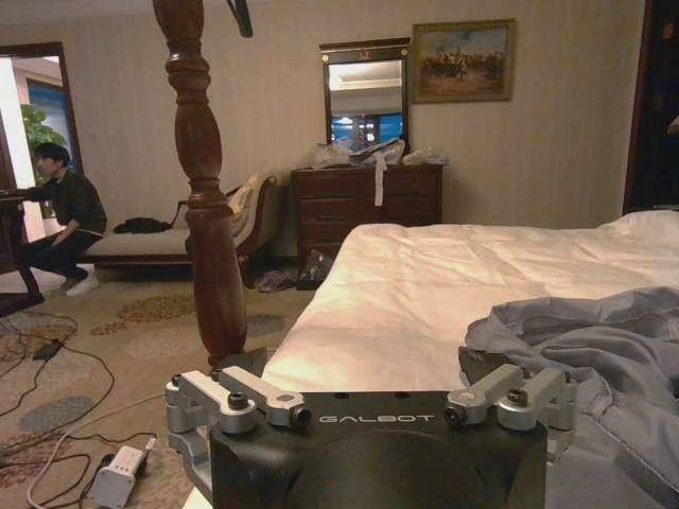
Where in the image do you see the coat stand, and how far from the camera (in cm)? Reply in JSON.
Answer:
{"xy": [203, 191], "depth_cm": 77.5}

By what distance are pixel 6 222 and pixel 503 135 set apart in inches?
152.92

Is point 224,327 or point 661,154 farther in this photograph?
point 661,154

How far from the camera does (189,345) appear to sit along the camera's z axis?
2.269m

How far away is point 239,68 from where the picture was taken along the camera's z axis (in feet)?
12.115

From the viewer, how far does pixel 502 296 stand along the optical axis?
2.735 ft

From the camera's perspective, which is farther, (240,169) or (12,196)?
(240,169)

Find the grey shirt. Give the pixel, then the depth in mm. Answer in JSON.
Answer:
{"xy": [594, 351], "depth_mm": 411}

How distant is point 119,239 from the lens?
3424 mm

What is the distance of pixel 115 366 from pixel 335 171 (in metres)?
2.047

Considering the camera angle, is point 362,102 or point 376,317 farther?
point 362,102

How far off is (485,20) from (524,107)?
2.542 ft

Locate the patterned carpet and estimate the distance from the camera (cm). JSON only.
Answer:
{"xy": [64, 403], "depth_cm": 170.9}

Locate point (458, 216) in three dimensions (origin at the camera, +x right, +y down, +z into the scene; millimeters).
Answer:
(1058, -387, 3768)

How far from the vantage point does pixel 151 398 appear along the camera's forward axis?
1734mm

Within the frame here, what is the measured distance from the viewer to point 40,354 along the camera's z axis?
2.175 metres

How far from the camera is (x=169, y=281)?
11.829 ft

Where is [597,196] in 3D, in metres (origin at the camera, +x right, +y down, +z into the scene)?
(2.223, -0.547, 3.597)

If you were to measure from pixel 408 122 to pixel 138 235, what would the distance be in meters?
2.487

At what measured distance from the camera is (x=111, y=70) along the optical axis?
3.819 m

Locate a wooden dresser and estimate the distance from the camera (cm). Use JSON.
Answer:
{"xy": [366, 207], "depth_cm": 332.4}
